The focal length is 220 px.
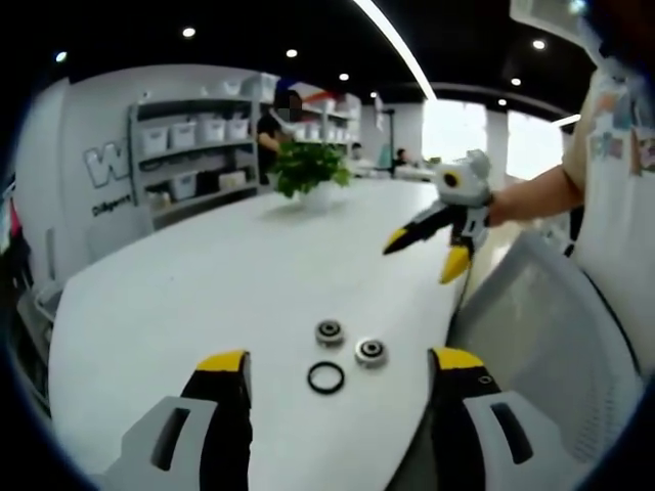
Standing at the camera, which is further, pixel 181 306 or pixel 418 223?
pixel 181 306

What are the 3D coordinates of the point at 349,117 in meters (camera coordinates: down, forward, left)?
(-2.643, 3.699, -0.291)

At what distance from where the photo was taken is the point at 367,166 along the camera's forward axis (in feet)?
6.904

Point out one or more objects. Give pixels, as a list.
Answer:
- ring (325, 377)

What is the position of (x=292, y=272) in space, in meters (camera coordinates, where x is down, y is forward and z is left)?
(0.047, 0.470, 0.093)

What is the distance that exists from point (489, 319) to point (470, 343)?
4.7cm

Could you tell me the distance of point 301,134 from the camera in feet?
9.726

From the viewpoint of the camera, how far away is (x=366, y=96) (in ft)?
13.967

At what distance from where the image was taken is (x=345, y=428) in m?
0.176

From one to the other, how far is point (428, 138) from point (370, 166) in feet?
10.786

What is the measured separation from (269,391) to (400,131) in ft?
18.030

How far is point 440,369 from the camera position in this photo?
0.267 feet

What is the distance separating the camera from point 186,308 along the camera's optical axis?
34.8 centimetres

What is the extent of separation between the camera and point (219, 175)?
2.080 m

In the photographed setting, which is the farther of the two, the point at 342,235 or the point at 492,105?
the point at 492,105

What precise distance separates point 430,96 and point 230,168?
14.596ft

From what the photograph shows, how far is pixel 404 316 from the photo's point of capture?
33.4 centimetres

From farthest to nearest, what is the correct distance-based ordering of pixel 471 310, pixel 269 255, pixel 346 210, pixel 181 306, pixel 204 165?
pixel 204 165
pixel 346 210
pixel 269 255
pixel 181 306
pixel 471 310
